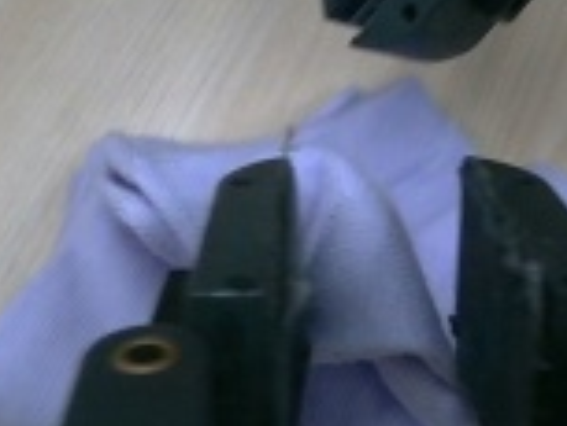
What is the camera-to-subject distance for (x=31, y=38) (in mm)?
169

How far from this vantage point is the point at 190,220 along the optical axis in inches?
5.12

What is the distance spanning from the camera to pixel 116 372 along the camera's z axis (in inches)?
2.71

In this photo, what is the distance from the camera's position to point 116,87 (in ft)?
0.546

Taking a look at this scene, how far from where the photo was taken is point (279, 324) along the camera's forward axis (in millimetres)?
78

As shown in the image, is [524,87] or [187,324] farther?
[524,87]

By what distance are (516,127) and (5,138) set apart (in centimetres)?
10.6

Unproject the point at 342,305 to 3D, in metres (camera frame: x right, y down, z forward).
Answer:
(0.008, 0.012, 0.104)

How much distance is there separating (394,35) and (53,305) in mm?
72

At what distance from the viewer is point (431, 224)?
154 millimetres

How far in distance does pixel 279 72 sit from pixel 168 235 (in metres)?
0.057

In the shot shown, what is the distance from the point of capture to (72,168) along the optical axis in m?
0.158

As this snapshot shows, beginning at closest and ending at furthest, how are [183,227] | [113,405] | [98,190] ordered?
[113,405] → [183,227] → [98,190]

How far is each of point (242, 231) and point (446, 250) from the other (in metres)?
0.071

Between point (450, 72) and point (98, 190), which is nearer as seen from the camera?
point (98, 190)

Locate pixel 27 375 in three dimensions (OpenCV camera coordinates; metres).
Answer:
(-0.041, 0.026, 0.133)

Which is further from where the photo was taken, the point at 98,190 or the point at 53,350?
the point at 98,190

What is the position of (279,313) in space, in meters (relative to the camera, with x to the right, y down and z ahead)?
(0.000, 0.010, 0.078)

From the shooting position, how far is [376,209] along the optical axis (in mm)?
110

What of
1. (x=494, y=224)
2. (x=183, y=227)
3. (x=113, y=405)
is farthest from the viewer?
(x=183, y=227)

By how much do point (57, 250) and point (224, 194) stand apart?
62mm

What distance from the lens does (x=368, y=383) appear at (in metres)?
0.125
